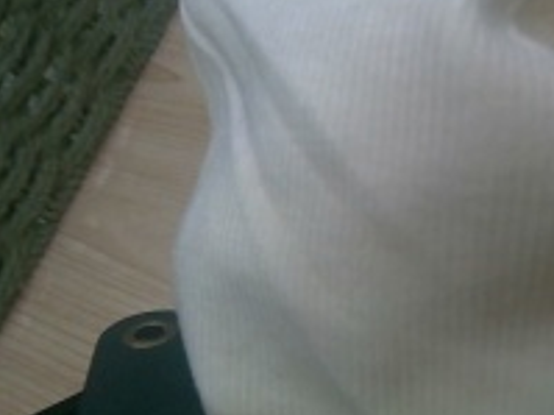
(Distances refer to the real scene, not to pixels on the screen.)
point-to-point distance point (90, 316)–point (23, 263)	25 mm.
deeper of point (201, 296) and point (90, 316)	Point (90, 316).
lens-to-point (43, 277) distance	197 mm.
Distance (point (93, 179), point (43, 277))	33 mm.
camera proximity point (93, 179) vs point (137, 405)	Point (137, 405).
